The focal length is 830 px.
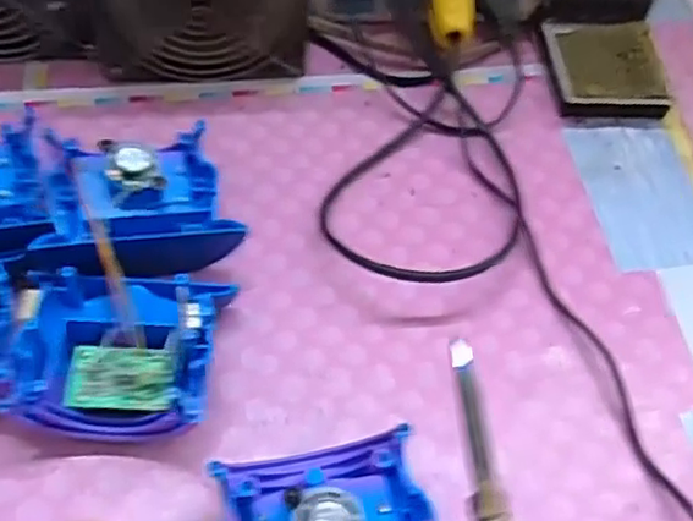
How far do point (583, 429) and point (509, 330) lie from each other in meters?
0.06

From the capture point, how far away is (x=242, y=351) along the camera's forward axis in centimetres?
39.2

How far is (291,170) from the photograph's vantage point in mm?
464

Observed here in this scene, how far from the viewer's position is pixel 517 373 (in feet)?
1.30

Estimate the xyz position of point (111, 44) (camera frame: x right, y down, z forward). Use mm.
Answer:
(-135, -124, 477)

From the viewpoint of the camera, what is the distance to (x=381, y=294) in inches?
16.56

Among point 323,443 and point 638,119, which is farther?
point 638,119

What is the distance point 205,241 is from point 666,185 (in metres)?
0.27

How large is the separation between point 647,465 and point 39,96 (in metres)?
0.38

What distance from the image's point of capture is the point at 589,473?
369mm

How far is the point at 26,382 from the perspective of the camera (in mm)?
344

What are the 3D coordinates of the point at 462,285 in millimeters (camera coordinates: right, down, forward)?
(60, 13, 427)

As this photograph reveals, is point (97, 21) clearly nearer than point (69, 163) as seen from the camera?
No

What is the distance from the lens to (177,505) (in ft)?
1.15

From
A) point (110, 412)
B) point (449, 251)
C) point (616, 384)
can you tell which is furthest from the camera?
point (449, 251)

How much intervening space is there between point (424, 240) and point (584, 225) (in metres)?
0.09

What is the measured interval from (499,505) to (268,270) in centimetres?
18.9

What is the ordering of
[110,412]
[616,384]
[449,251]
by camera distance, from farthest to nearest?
[449,251] → [616,384] → [110,412]

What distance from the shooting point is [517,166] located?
46.6 cm

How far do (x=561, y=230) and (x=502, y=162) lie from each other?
0.05m

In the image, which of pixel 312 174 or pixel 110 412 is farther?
pixel 312 174

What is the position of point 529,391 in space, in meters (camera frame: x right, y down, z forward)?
(0.087, 0.062, 0.389)

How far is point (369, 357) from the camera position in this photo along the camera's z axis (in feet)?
1.30
